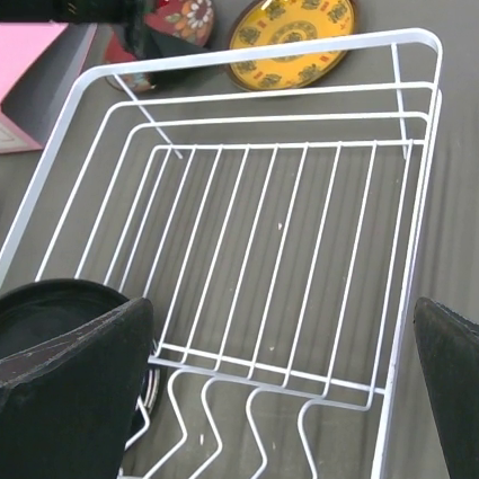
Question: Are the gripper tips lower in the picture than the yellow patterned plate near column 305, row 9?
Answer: Yes.

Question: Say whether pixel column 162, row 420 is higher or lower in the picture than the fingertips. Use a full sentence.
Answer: Pixel column 162, row 420 is lower in the picture.

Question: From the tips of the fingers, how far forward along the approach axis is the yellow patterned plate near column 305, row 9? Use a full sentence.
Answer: The along-axis distance from the fingertips to the yellow patterned plate near column 305, row 9 works out to 42.3cm.

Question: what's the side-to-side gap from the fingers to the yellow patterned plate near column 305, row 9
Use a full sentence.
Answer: Lining my fingers up with the yellow patterned plate near column 305, row 9 takes a sideways move of 1.8cm to the right.

